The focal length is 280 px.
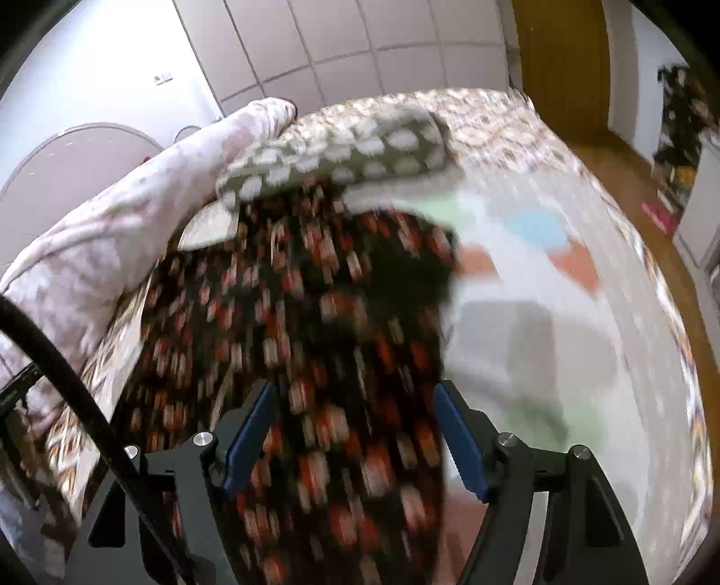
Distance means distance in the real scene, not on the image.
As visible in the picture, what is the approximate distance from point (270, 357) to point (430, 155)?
0.367m

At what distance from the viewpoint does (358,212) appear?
1.122 ft

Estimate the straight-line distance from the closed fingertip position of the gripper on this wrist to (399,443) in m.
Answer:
0.088

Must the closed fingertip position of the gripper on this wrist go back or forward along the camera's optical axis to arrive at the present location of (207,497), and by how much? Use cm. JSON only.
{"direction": "back", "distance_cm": 8.0}

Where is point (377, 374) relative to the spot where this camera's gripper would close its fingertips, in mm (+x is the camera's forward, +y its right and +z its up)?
(93, 17, -16)

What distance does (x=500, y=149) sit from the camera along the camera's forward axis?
0.453 m

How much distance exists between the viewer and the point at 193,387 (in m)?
0.266

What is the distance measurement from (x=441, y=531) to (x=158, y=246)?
2.283ft

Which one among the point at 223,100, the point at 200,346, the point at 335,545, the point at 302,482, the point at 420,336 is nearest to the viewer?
the point at 335,545

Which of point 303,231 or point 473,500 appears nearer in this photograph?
point 473,500

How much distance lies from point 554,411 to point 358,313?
196mm

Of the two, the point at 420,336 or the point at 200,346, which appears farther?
the point at 200,346

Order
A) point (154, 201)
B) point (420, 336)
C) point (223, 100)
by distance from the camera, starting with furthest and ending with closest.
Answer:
point (223, 100)
point (154, 201)
point (420, 336)

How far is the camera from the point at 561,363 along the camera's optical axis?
194mm

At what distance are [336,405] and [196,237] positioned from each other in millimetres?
505

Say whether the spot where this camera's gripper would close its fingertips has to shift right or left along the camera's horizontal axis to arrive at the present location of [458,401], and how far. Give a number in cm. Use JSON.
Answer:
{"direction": "right", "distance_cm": 3.8}

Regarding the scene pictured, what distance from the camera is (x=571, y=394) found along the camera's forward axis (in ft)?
0.568

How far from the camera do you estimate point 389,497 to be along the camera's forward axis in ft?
0.532

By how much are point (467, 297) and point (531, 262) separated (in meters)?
0.097

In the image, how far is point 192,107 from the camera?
1.343m

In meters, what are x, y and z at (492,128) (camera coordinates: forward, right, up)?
(0.528, 0.347, 0.460)

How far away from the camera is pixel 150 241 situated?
18.59 inches

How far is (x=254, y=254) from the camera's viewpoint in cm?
37.5

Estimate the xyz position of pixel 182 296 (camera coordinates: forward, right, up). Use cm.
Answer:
(34.0, -24.8, 1.8)

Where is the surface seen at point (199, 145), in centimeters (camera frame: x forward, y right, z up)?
(54.5, -41.1, 43.2)

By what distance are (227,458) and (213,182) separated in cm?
73.5
